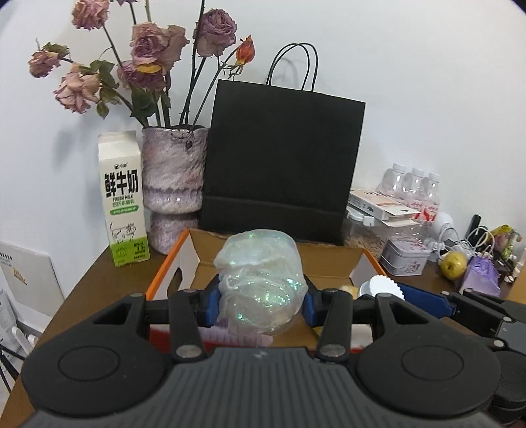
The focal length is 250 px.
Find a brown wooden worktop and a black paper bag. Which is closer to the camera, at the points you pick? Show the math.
Brown wooden worktop: pixel (99, 283), depth ≈ 33.6 cm
Black paper bag: pixel (283, 165), depth ≈ 39.8 cm
Compare the depths: 33.6 < 39.8
Answer: brown wooden worktop
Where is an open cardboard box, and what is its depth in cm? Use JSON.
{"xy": [329, 260], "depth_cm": 42.8}
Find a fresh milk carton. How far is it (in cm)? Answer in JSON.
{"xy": [123, 198], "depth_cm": 35.5}
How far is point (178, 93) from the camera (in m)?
0.437
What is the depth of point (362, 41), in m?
0.398
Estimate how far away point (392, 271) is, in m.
0.470
